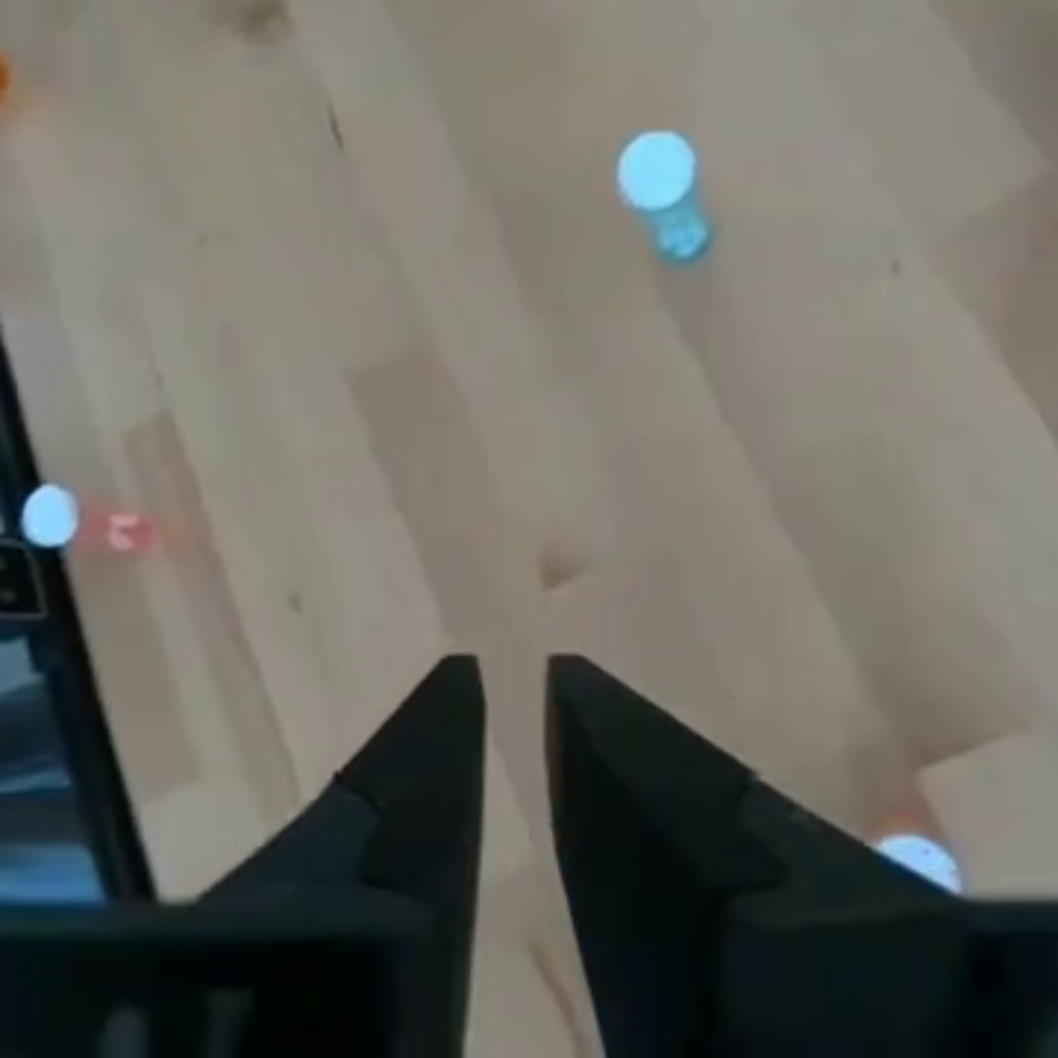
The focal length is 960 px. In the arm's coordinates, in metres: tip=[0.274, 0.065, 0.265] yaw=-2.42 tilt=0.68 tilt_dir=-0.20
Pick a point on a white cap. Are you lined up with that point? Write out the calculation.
White cap: at (659, 157)
Where the gripper would land if lowered vertically: (798, 691)
Offset right in the picture: about -0.029 m
Offset up in the picture: about 0.187 m
Picture right, in the arm's axes = (cos(yaw), sin(yaw)) = (cos(-2.42), sin(-2.42)) = (-0.751, -0.661)
Picture up, in the arm's axes = (-sin(yaw), cos(yaw)) = (0.661, -0.751)
Move = offset right * picture right + offset up * picture up = -0.029 * (-0.751, -0.661) + 0.187 * (0.661, -0.751) = (0.145, -0.121) m
Target = tip + move = (0.274, 0.065) + (0.145, -0.121) = (0.419, -0.056) m
Distance to move = sqrt(0.145^2 + (-0.121)^2) = 0.189 m
Lined up (within 0.02 m)? 0.189 >= 0.02, so no
